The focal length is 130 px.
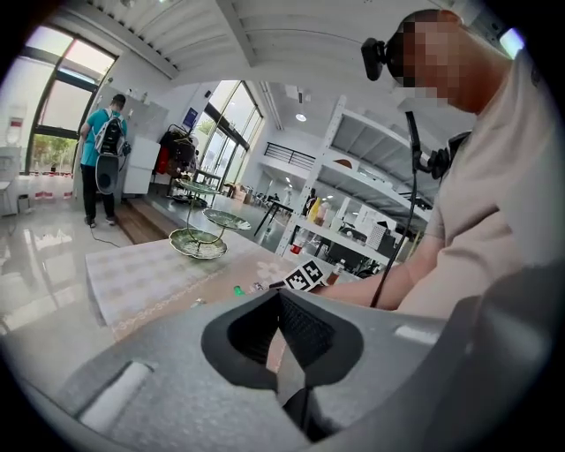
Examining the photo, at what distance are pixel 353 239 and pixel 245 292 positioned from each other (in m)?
0.82

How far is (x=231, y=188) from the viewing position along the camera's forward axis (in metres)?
5.73

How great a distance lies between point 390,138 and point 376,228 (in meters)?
0.73

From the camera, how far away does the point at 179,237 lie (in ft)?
1.63

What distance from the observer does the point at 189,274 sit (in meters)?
0.38

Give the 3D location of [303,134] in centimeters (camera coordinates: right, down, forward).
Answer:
(121.6, -457.1, 604.6)

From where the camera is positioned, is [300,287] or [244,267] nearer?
[300,287]

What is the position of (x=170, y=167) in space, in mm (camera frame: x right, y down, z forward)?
(-2188, -1138, 2133)

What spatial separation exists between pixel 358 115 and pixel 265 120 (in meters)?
6.56

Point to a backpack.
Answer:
[104, 154]

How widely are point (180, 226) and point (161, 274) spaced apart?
181.2 cm

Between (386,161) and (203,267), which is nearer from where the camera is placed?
(203,267)

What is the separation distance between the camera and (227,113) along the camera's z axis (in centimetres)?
372.8

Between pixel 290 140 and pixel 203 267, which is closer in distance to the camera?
pixel 203 267

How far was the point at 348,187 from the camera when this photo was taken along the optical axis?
1.07 m

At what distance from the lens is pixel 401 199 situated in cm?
70.1

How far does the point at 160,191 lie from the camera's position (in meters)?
2.38

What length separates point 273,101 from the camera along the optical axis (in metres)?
4.38
